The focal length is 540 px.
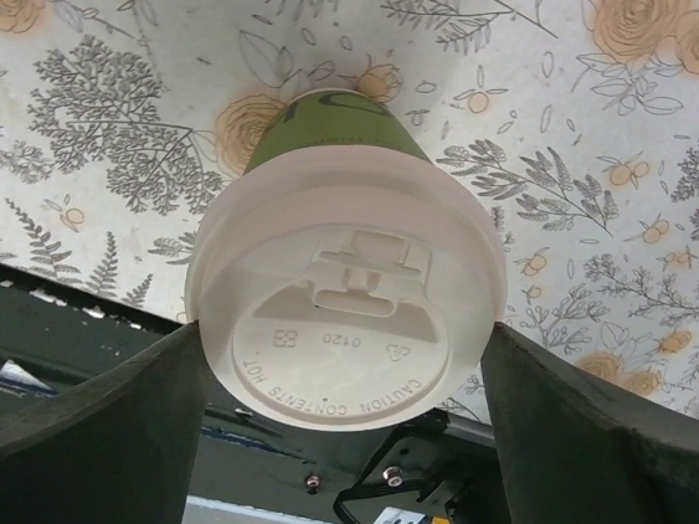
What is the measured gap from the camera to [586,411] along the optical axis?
8.5cm

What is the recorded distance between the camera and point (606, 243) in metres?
0.29

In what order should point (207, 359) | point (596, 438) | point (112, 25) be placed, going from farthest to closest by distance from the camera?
point (112, 25) → point (207, 359) → point (596, 438)

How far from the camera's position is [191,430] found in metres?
0.13

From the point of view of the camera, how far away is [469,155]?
0.25 metres

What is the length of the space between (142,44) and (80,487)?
0.597ft

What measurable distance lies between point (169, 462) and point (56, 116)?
0.552ft

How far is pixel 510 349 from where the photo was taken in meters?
0.12

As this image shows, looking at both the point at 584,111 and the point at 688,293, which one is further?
the point at 688,293

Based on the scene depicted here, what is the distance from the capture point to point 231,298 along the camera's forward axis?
5.17 inches

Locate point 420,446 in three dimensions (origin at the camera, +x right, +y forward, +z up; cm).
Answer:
(4.6, 34.6, -12.0)

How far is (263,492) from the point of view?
0.35 metres

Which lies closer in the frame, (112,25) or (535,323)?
(112,25)

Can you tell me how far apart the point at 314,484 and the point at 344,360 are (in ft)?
0.78

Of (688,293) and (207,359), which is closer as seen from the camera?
(207,359)

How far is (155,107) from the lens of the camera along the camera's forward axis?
0.728 ft

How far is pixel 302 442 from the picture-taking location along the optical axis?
0.34 metres

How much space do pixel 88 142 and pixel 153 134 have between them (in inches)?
1.06

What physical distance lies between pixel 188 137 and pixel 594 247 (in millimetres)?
217

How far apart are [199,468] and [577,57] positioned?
31.0 centimetres

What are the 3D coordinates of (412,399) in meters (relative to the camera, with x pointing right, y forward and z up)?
(0.019, 0.158, -0.041)

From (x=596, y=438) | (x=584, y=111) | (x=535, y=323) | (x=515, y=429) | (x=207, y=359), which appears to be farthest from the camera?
(x=535, y=323)

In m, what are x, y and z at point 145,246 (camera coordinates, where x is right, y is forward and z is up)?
(-0.096, 0.254, 0.007)
